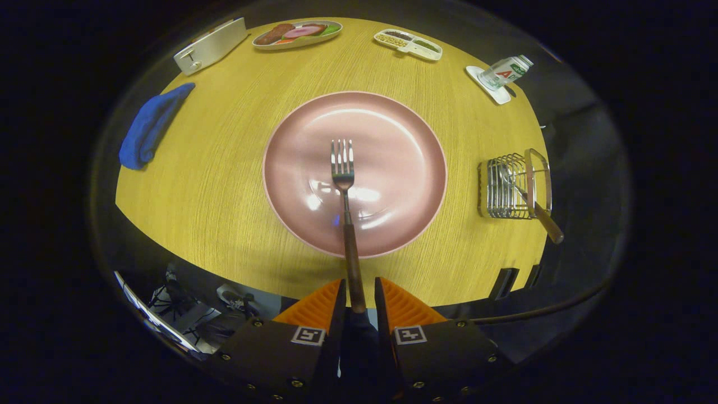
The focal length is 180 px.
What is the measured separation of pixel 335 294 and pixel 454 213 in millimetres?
206

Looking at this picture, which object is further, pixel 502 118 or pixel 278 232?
pixel 502 118

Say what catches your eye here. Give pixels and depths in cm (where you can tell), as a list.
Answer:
- white box (210, 46)
- pink plate (404, 146): 21.3 cm
- blue cloth (151, 126)
- round wooden table (224, 185): 17.8 cm
- divided tray (408, 44)
- wire cutlery holder (507, 188)

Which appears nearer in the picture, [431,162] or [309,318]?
[309,318]

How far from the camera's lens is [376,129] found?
20.6 cm

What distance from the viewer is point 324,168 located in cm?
19.8

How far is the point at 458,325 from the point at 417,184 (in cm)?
18.4

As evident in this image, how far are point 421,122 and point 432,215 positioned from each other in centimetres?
13.0

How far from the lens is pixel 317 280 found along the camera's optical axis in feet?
0.643

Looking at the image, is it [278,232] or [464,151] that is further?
[464,151]

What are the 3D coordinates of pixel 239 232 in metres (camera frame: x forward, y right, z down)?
(0.180, -0.152, 0.038)

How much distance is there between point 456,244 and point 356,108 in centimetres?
25.8

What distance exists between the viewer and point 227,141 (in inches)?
7.01

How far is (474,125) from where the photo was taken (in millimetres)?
255

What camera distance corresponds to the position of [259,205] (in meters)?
0.188

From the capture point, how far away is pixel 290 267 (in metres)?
0.191

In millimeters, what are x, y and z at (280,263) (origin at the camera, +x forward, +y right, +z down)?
(189, -100, 79)

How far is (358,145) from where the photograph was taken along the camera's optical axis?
20.5 cm
